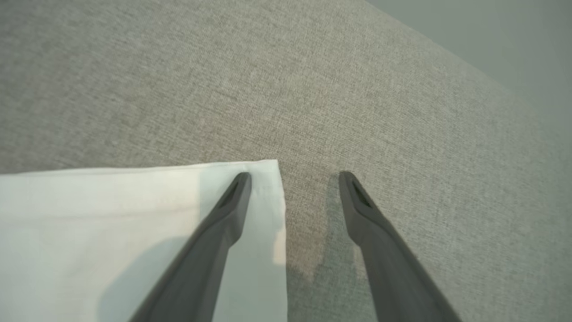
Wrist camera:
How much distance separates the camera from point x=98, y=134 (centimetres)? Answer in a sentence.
Along the camera's viewing axis, point x=98, y=134 is 9.0cm out.
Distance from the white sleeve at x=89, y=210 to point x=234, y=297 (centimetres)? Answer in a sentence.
The 3D distance between point x=234, y=297 and the white sleeve at x=89, y=210 comes to 6.8cm.
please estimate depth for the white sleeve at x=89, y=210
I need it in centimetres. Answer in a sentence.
Seen from the camera, the white sleeve at x=89, y=210 lies at a depth of 8.5cm.
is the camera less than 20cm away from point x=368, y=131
yes
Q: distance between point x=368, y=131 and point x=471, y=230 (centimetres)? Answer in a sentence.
The 3D distance between point x=368, y=131 and point x=471, y=230 comes to 8.9cm.
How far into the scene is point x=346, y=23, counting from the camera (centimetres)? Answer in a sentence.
From the viewpoint of this photo, point x=346, y=23 is 14.0cm away.
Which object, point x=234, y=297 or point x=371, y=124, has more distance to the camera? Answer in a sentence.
Of the two, point x=234, y=297 and point x=371, y=124, the farther is point x=371, y=124.
